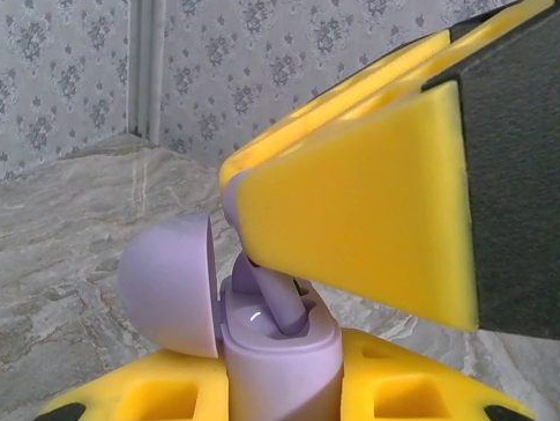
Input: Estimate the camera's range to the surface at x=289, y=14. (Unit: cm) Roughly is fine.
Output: Depth: 64 cm.
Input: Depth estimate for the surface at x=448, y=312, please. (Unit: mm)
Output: I'd say 54 mm.
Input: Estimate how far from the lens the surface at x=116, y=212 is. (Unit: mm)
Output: 568 mm from the camera.
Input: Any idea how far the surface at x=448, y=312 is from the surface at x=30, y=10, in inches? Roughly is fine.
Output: Close to 26 in.
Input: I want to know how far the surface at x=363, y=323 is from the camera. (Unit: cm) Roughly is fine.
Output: Approximately 49 cm.
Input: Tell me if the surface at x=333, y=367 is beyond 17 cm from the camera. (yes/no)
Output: no
